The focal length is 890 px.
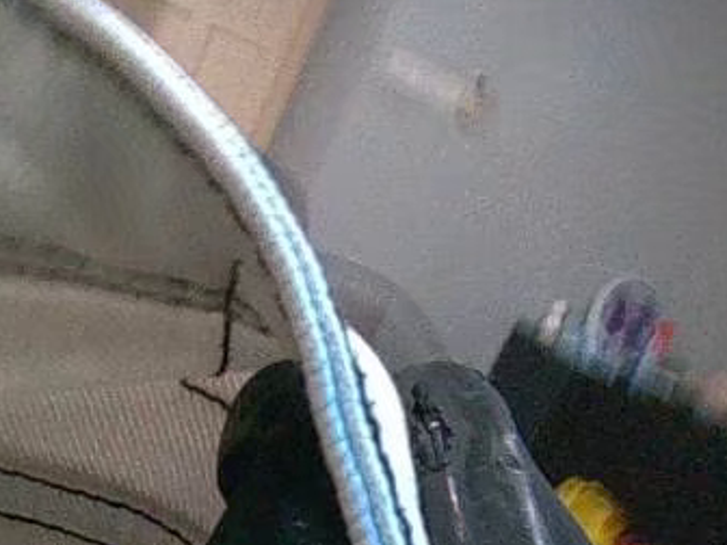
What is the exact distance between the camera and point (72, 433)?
4.11 inches

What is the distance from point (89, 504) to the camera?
11.2cm

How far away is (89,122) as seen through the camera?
0.073 meters

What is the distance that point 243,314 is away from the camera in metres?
0.085

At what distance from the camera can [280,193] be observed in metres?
0.066

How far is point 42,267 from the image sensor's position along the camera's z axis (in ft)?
0.275

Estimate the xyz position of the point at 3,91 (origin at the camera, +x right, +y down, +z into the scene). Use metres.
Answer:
(-0.031, -0.015, 0.074)

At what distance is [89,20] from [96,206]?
19mm

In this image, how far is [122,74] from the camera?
0.218 feet

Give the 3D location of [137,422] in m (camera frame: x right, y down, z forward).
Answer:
(-0.027, 0.018, 0.101)

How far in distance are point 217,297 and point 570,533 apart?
0.129 feet

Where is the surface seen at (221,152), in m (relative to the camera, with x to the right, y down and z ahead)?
(-0.011, -0.009, 0.065)

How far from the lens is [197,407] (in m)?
0.097

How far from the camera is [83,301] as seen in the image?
0.086 m
